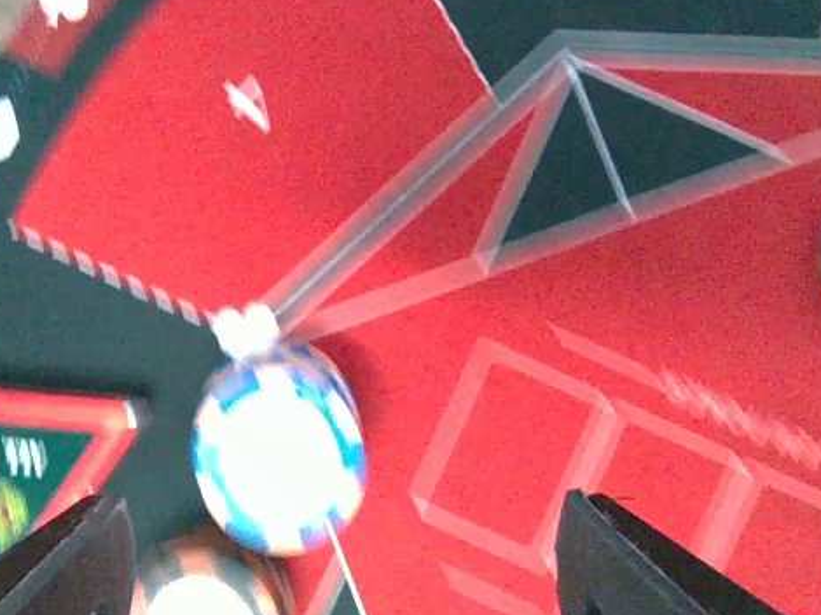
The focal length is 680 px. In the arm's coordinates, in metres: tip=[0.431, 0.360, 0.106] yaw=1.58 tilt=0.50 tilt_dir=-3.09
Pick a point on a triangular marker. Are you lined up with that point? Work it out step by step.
Triangular marker: pixel (6, 458)
Spot straight below the gripper: (350, 454)
Offset right in the picture ≈ -0.089 m
Offset up in the picture ≈ -0.005 m
Picture right, in the arm's axes = (cos(yaw), sin(yaw)) = (cos(1.58), sin(1.58)) = (-0.009, 1.000)
Picture up, in the arm's axes = (-sin(yaw), cos(yaw)) = (-1.000, -0.009)
Move = offset right × picture right + offset up × picture up = -0.089 × (-0.009, 1.000) + (-0.005) × (-1.000, -0.009) = (0.006, -0.089) m
New position = tip + move = (0.431, 0.360) + (0.006, -0.089) = (0.437, 0.271) m
Length of the move = √(0.006² + (-0.089)²) = 0.089 m
Lined up (within 0.02 m)? 0.089 ≥ 0.02, so no
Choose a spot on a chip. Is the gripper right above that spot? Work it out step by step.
Chip: pixel (280, 467)
Spot straight below the gripper: (350, 454)
Offset right in the picture ≈ -0.016 m
Offset up in the picture ≈ -0.003 m
Picture right, in the arm's axes = (cos(yaw), sin(yaw)) = (cos(1.58), sin(1.58)) = (-0.009, 1.000)
Picture up, in the arm's axes = (-sin(yaw), cos(yaw)) = (-1.000, -0.009)
Move = offset right × picture right + offset up × picture up = -0.016 × (-0.009, 1.000) + (-0.003) × (-1.000, -0.009) = (0.003, -0.016) m
New position = tip + move = (0.431, 0.360) + (0.003, -0.016) = (0.434, 0.344) m
Length of the move = √(0.003² + (-0.016)²) = 0.016 m
Lined up (within 0.02 m)? 0.016 < 0.02, so yes
